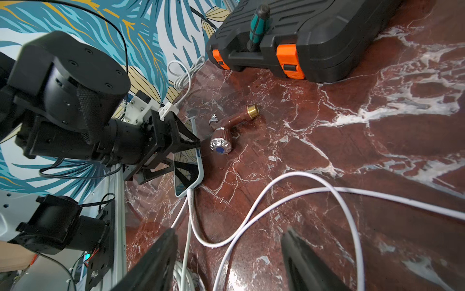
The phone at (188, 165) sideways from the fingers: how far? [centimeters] 8 centimeters to the left or so.
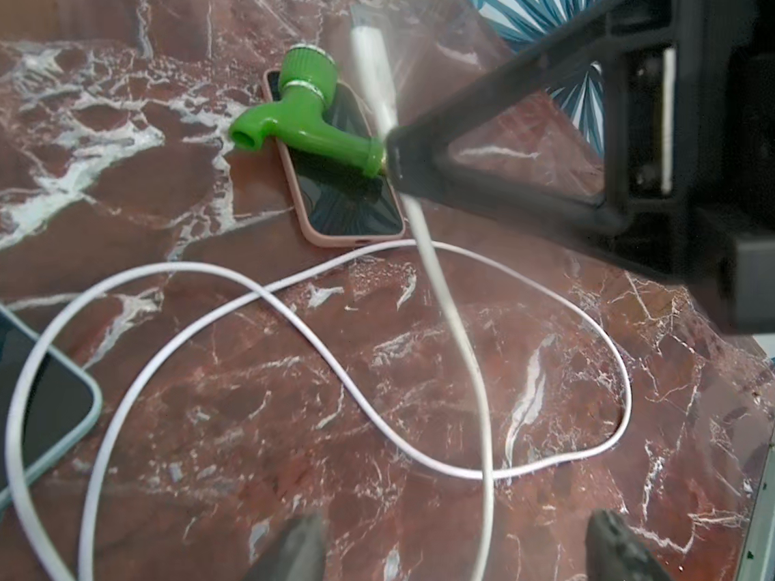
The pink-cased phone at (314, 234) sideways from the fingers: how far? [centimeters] 9 centimeters to the left or so.
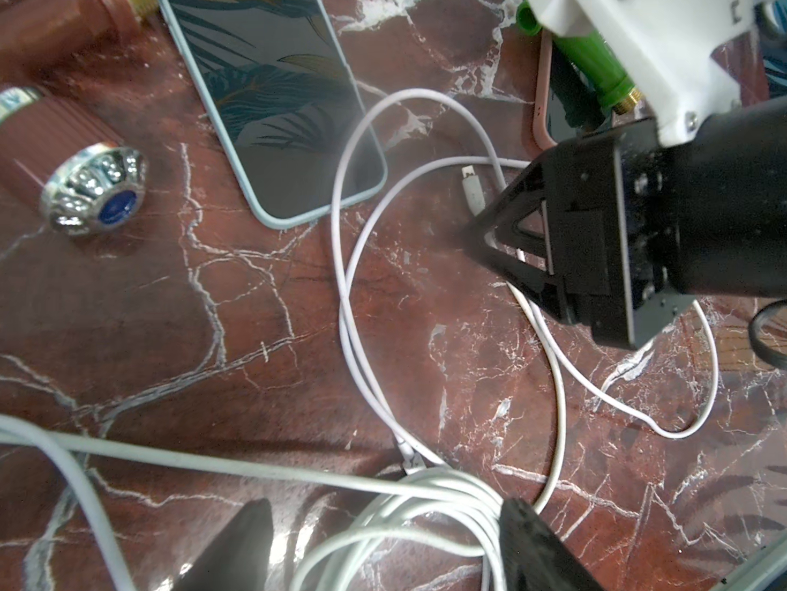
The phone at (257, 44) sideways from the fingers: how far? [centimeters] 6 centimeters to the left or so.
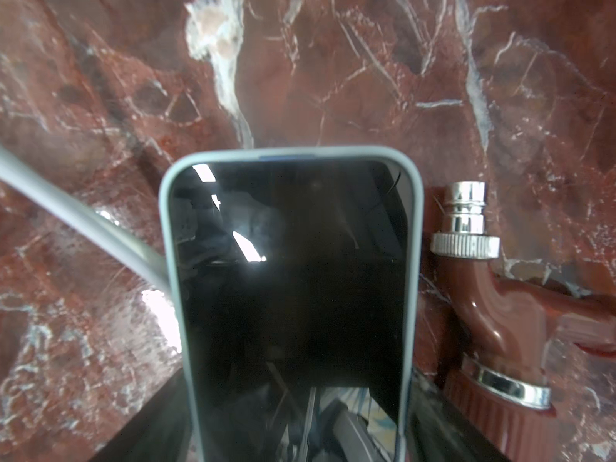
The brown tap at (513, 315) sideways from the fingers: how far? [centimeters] 9 centimeters to the right or so.
